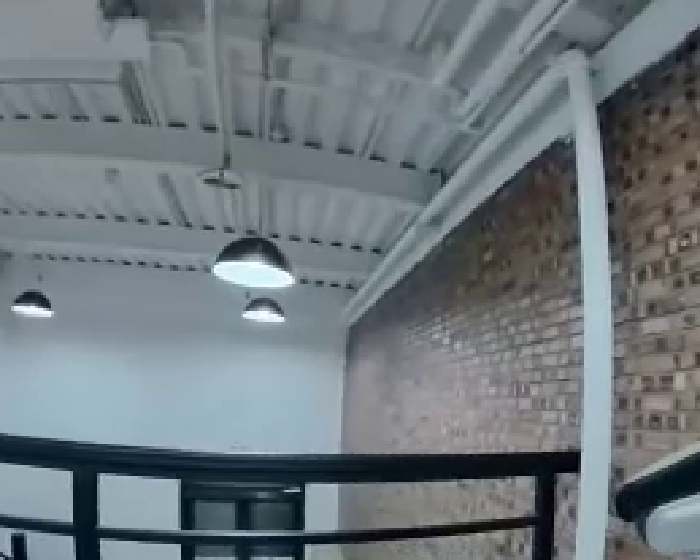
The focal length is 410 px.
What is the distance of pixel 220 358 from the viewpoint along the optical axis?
587.2 cm

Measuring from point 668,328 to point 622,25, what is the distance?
135.1 cm

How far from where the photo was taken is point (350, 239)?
494.4 cm

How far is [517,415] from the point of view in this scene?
1.698 m

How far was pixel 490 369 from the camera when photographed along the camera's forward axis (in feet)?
6.702

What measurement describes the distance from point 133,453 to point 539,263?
1.734 meters

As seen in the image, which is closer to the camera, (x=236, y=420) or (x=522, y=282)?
(x=522, y=282)

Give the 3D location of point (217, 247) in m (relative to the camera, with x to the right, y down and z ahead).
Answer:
(-1.543, -0.398, 4.893)

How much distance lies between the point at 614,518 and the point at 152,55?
3233 millimetres

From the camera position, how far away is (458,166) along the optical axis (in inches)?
125.65

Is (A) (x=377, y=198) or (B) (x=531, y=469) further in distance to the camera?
(A) (x=377, y=198)

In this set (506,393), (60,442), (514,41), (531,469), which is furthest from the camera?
(506,393)

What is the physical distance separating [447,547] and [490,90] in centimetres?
256.1

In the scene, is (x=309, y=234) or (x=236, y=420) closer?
(x=309, y=234)

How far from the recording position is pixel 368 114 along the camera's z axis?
9.246ft

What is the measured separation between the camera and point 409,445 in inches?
121.68

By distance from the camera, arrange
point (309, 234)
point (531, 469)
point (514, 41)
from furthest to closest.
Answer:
1. point (309, 234)
2. point (514, 41)
3. point (531, 469)

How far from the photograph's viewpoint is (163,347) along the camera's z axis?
5.748 m

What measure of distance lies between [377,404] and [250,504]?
367.6 cm

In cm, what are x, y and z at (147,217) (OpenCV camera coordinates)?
(-229.9, -75.0, 467.0)

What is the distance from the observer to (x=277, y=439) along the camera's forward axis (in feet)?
19.041

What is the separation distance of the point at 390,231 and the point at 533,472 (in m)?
3.644

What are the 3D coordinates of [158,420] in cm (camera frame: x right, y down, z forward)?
(-278.9, 187.8, 550.5)
